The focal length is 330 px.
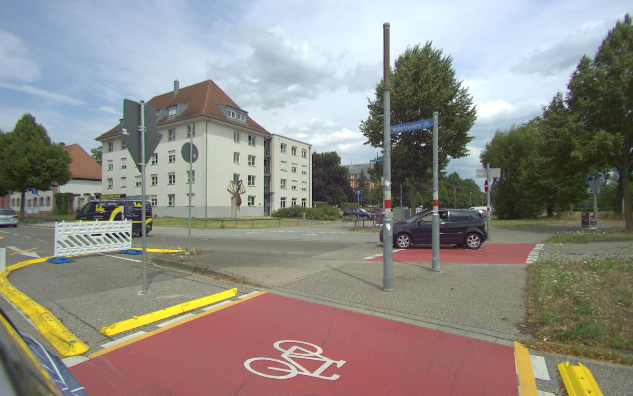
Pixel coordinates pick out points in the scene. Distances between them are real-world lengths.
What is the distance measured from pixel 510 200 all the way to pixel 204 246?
39.6 metres

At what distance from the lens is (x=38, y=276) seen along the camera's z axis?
723 centimetres

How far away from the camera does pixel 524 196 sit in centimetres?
3632

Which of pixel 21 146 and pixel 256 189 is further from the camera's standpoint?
pixel 256 189

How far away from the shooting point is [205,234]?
2040 cm

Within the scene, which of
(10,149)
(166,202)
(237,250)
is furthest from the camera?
(166,202)

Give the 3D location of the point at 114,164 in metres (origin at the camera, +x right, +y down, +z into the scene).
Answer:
(-29.37, -4.75, 48.95)

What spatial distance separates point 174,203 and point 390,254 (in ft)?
121

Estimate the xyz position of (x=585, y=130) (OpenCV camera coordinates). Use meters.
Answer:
(14.72, -3.47, 17.69)

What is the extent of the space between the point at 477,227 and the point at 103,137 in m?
55.0

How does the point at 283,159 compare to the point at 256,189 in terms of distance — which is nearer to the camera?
the point at 256,189

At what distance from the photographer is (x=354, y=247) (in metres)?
12.5

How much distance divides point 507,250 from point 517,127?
31560 mm

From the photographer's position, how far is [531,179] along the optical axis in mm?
31291

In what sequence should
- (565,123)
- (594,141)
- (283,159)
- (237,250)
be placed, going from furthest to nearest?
(283,159), (565,123), (594,141), (237,250)

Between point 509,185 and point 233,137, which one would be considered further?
point 233,137

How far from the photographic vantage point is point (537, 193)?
102ft

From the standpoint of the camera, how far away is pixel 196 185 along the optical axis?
38718 millimetres

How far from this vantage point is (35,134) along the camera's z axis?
3477 cm

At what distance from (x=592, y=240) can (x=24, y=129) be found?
156 ft

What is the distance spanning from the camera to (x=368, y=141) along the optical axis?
22.3m

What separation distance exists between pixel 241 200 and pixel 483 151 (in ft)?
101

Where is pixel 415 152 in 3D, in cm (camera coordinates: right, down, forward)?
(710, -290, 2239)
